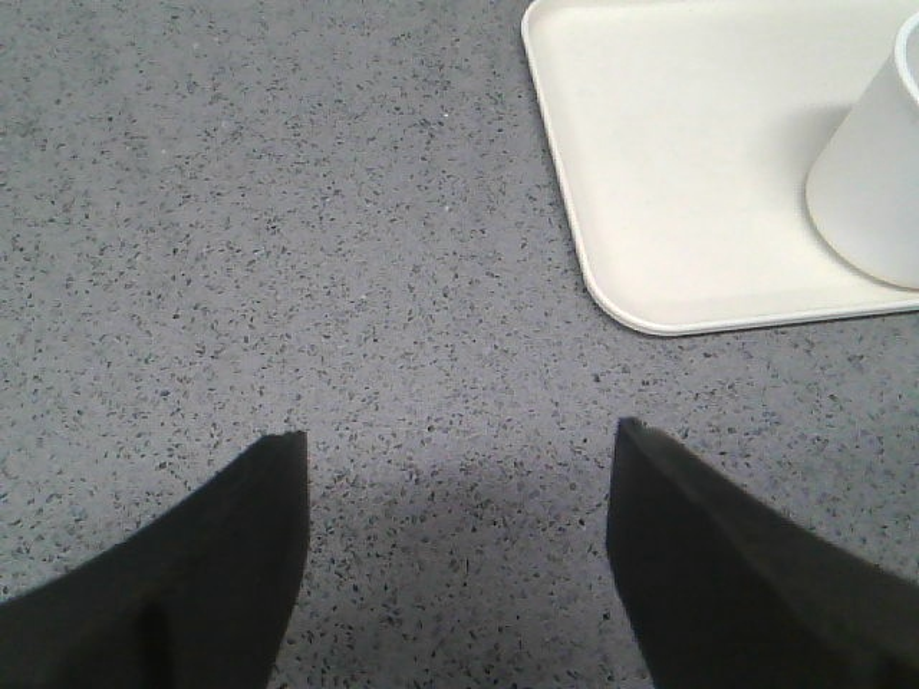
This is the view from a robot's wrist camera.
Going 10 in along the direction the fingers point: short of the white mug located at (863, 180) still? Return a boolean.
Answer:
false
Please give the horizontal and the vertical move that line up the jaws with the white mug located at (863, 180).
Answer:
right 6.7 in, then up 0.8 in
